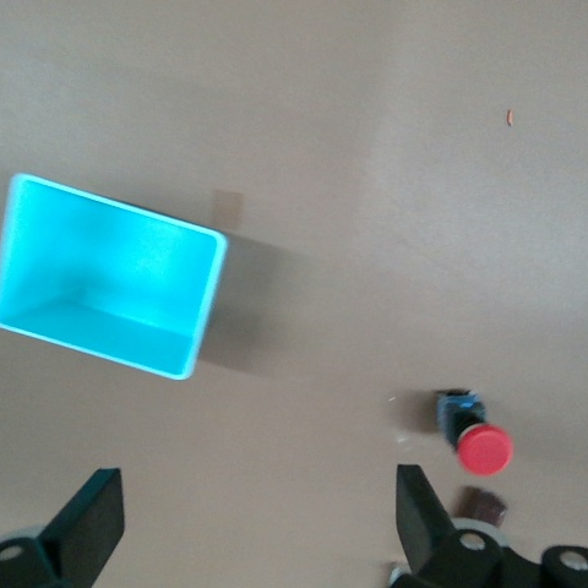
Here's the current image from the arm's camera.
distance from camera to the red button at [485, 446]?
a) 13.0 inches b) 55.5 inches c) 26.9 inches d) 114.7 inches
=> a
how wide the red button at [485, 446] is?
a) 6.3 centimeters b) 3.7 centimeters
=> b
